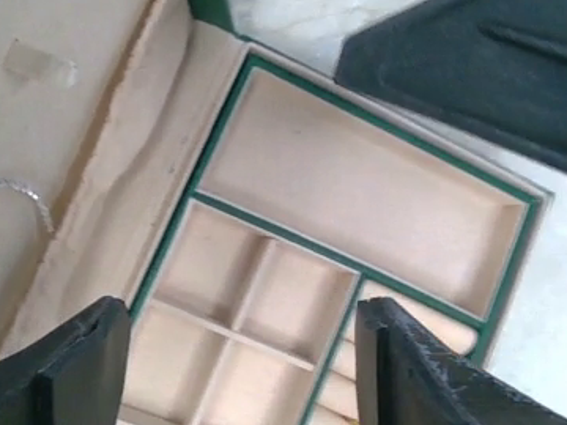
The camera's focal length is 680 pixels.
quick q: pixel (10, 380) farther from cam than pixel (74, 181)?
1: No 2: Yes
1
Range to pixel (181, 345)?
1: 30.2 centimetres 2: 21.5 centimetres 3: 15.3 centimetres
1
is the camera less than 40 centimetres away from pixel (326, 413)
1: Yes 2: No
1
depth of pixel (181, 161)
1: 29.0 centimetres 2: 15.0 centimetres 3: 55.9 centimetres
1
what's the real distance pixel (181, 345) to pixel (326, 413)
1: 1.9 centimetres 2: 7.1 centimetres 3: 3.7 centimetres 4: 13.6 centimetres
2
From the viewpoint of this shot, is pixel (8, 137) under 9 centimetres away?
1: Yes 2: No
2
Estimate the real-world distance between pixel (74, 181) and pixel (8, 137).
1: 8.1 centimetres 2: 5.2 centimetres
2
